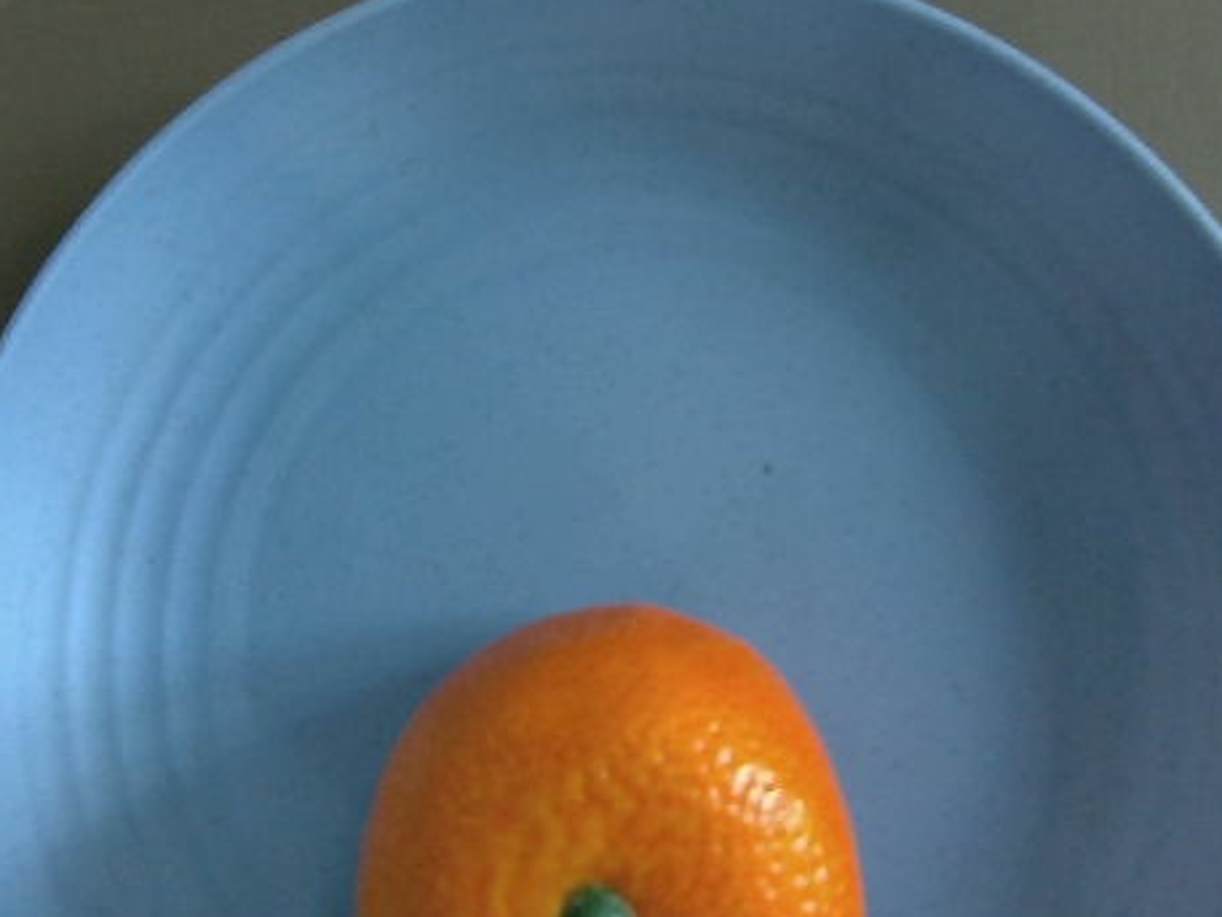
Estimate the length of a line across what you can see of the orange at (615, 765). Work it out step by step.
True size ≈ 6.5 cm
Opposite edges: (389, 765), (832, 765)
Apparent size = 832 − 389 = 443 px
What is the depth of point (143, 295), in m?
0.206
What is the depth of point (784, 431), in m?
0.213
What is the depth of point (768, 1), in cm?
20.1
